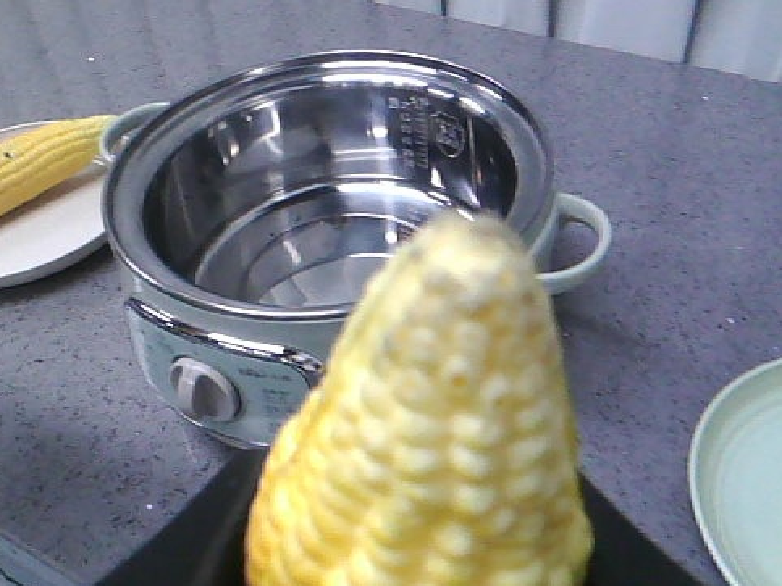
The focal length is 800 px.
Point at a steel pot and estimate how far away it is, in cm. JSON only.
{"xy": [260, 192], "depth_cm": 53.0}
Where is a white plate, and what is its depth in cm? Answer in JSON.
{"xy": [774, 439], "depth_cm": 44.8}
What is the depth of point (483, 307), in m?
0.076
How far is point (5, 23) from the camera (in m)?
0.909
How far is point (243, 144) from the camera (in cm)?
51.4
